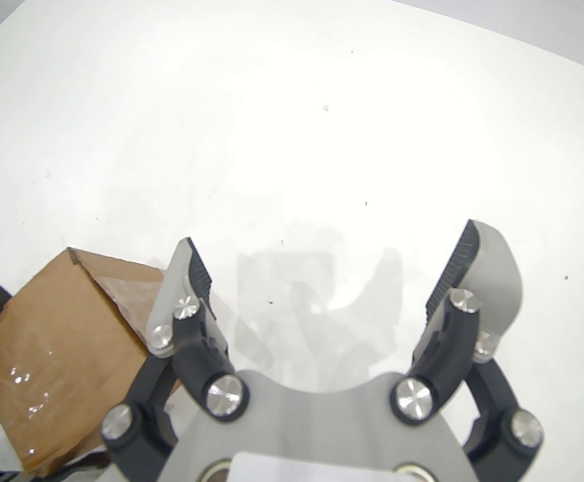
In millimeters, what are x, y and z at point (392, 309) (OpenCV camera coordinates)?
(79, 51, 192)

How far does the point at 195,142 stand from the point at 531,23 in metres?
1.81

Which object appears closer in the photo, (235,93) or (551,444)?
(551,444)

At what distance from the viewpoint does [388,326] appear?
0.19m

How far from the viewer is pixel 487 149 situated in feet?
0.70

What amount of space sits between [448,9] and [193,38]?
4.976 feet

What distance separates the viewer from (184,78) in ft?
0.87

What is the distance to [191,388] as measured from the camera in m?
0.07

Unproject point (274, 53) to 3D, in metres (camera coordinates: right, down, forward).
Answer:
(-0.018, -0.207, 0.264)

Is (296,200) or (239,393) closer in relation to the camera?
(239,393)

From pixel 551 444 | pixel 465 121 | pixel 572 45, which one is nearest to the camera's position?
pixel 551 444

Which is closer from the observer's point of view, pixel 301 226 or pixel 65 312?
pixel 65 312

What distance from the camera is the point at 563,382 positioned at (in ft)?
0.54

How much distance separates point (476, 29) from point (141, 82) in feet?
1.27

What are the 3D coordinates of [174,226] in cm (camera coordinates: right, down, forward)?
(-9.8, -1.4, 22.5)

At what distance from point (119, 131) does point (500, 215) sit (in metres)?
0.37

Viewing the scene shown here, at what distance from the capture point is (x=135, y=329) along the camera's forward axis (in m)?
0.13

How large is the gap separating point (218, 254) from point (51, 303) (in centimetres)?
10.7

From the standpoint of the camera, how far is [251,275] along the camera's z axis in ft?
0.69

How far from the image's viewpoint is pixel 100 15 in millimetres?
309

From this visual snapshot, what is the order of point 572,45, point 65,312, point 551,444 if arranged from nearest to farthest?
1. point 65,312
2. point 551,444
3. point 572,45

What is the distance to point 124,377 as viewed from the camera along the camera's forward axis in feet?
0.39

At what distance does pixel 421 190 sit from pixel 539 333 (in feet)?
0.47
